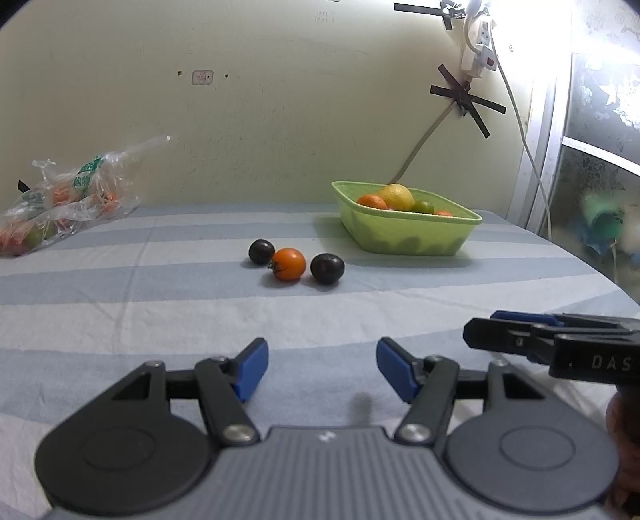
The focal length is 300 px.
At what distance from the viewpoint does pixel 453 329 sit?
8.62 inches

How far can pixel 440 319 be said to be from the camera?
9.02 inches

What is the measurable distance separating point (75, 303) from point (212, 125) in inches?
13.64

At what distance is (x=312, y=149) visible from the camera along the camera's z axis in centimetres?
48.0

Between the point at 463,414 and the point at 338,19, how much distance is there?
56.1 centimetres

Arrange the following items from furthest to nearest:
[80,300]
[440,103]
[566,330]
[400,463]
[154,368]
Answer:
1. [440,103]
2. [80,300]
3. [566,330]
4. [154,368]
5. [400,463]

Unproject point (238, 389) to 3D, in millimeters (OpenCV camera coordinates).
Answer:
(-32, 42, 100)

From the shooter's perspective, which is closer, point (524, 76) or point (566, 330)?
point (566, 330)

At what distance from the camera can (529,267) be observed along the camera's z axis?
1.161ft

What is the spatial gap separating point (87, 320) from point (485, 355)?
1.002 feet

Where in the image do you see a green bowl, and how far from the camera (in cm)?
(404, 236), 31.5 cm

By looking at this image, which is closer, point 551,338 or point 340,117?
point 551,338

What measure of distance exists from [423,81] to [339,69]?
17.3 centimetres

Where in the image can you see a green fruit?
(423, 207)

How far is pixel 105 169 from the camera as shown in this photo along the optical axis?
0.345m

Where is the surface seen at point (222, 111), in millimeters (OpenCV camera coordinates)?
(-165, -260, 402)

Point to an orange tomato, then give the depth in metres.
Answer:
(288, 264), 0.249 metres

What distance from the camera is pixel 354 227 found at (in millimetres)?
336

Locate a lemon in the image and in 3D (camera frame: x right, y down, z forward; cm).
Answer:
[396, 196], at (8.8, -9.9, 35.7)

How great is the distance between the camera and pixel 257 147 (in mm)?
450

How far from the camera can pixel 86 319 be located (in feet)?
0.569

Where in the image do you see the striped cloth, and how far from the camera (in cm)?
(160, 320), 19.1 cm

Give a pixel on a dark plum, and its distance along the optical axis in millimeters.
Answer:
[261,251], 272 millimeters
